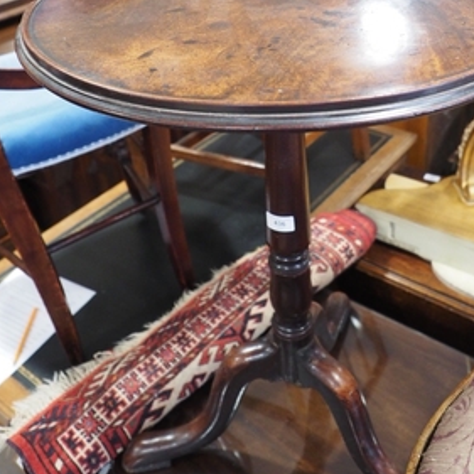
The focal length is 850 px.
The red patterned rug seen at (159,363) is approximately 0.12 meters in width.
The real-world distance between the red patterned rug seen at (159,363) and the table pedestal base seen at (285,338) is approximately 0.25 meters.
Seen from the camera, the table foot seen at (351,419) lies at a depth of 1.18 meters.
